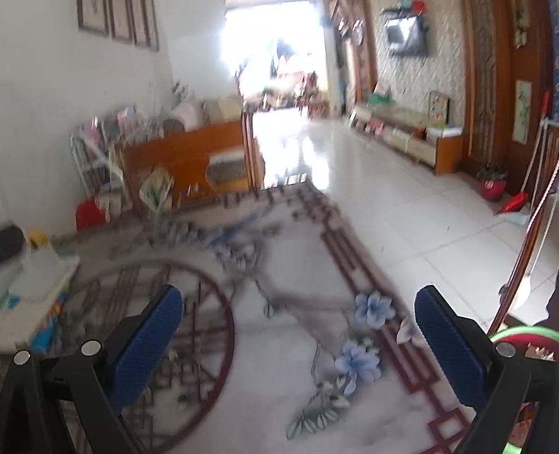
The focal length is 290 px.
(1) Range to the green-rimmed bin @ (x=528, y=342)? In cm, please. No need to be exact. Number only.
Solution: 33
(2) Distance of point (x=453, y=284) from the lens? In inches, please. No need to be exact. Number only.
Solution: 50
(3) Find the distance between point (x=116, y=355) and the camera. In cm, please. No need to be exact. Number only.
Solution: 7
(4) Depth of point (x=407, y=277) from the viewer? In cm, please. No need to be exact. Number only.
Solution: 139
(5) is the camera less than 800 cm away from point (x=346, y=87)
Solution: Yes
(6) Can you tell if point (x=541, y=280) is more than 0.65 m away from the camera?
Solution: Yes
